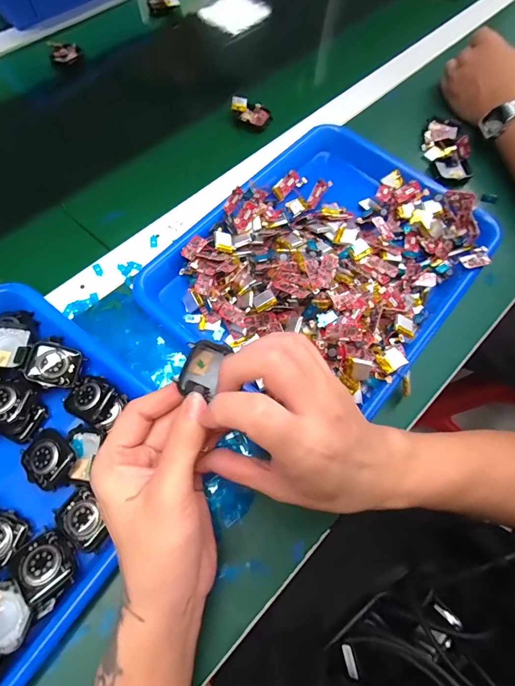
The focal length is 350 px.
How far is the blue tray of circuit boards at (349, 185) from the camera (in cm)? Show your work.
Endpoints: (340, 126), (180, 350)
Real size ≈ 27.9 cm
Apparent size = √((340 − 180)² + (350 − 126)²) = 275 px
Distance from the camera = focal length × real size ÷ apparent size = 350 × 27.9 ÷ 275 = 35.5 cm
